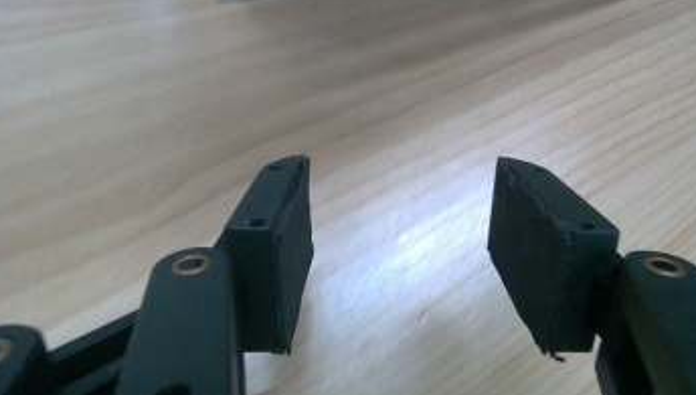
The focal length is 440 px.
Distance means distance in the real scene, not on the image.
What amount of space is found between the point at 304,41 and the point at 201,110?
5.3 centimetres

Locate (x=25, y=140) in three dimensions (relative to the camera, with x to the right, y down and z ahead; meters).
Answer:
(-0.105, -0.018, 0.149)

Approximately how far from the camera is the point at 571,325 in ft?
0.254

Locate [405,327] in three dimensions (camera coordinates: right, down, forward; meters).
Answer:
(0.016, 0.037, 0.123)

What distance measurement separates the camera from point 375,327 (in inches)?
4.82

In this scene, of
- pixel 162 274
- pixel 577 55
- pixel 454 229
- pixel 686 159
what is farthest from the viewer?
pixel 577 55

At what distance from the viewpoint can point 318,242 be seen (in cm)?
13.5

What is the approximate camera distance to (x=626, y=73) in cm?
18.5

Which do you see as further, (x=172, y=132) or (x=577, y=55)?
(x=577, y=55)

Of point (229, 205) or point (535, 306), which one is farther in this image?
point (229, 205)

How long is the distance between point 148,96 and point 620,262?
0.511ft

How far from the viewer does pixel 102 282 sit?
0.126 m

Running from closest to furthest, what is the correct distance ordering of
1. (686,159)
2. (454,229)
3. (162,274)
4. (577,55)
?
(162,274) < (454,229) < (686,159) < (577,55)

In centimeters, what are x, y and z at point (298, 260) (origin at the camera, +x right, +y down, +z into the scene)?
(-1.0, 1.3, 9.2)

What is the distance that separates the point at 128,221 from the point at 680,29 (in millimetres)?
256

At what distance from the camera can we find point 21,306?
4.77 inches

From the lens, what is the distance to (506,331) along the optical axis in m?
0.123

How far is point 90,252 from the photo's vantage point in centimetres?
13.0

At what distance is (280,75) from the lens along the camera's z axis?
0.560 ft

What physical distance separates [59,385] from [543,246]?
0.082 metres

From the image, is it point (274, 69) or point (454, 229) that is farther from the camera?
point (274, 69)

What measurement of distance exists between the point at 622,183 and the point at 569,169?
0.020m

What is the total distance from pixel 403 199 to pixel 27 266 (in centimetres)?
11.1
